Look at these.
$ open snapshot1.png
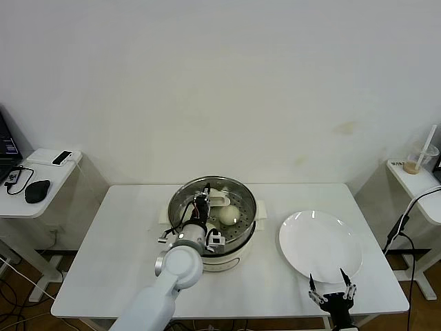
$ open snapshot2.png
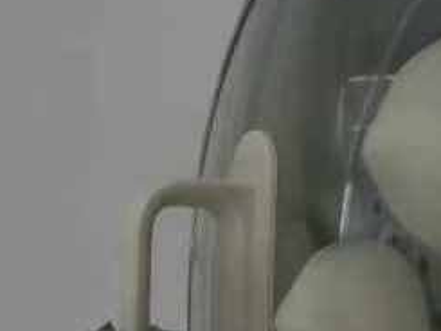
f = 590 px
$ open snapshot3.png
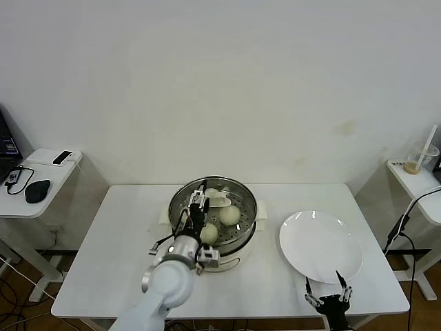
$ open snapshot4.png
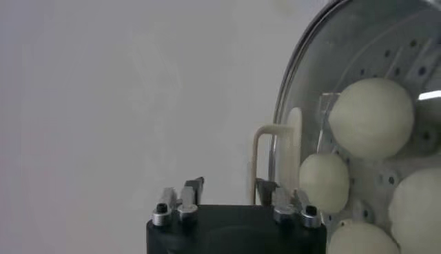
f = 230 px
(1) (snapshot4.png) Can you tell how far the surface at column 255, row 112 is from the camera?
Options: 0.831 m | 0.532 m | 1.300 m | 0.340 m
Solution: 0.532 m
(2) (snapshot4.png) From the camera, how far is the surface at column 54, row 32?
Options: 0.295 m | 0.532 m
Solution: 0.532 m
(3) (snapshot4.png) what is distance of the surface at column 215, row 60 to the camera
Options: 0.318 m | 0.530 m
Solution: 0.530 m
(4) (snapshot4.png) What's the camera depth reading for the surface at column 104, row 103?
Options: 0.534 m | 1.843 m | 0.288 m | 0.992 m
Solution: 0.534 m
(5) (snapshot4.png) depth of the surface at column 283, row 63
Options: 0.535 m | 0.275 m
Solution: 0.535 m
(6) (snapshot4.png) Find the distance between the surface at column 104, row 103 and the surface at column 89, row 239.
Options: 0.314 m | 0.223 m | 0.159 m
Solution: 0.314 m
